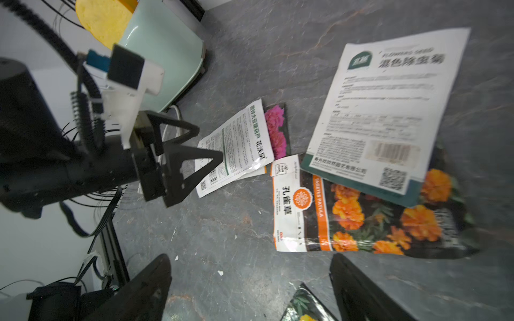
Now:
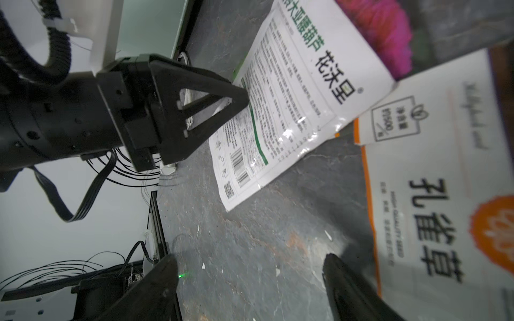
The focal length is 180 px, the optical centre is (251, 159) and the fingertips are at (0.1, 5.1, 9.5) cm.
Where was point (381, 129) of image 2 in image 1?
[277, 171]
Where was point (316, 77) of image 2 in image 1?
[255, 147]
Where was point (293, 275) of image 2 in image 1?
[243, 235]
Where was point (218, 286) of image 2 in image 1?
[191, 265]
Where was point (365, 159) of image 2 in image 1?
[273, 181]
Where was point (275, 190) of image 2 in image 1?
[238, 196]
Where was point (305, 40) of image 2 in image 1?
[254, 132]
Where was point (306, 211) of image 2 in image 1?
[252, 204]
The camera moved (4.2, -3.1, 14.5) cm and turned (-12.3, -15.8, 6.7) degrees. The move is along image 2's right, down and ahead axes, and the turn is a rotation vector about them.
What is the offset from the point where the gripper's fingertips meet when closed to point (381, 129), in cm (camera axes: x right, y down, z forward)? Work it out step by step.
Match in image 1: (277, 171)
Lens distortion: small
With the camera's turn undone = (277, 171) rotated by (12.3, 15.8, -6.7) degrees = (331, 125)
Parallax in x = 331 − 381 = -50 px
Pixels from centre = 331 − 251 = 80 px
Depth = (focal length × move right − pixels from centre × move ahead) / parallax = (180 × 4.2 − 80 × 14.5) / (-50) = (756 − 1160) / (-50) = -404 / (-50) = 8.1 cm
Right of the camera = (x − centre x) × depth / focal length = (381 − 251) × 8.1 / 180 = 5.8 cm
Down from the camera = (y − centre y) × depth / focal length = (129 − 159) × 8.1 / 180 = -1.4 cm
From the fingertips = (right, down, depth) − fingertips = (5.8, -1.4, 8.1) − (0.1, 5.1, 9.5) = (5.7, -6.5, -1.4) cm
Between the fingers? no
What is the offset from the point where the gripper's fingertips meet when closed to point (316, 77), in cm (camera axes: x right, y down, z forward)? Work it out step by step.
Match in image 1: (255, 147)
Lens distortion: small, but non-square pixels can throw off triangulation
Depth by eye ≈ 10.7 cm
Right of the camera ≈ 3.8 cm
Down from the camera ≈ -4.6 cm
From the fingertips = (right, down, depth) − fingertips = (3.8, -4.6, 10.7) − (0.1, 5.1, 9.5) = (3.7, -9.7, 1.2) cm
Between the fingers? no
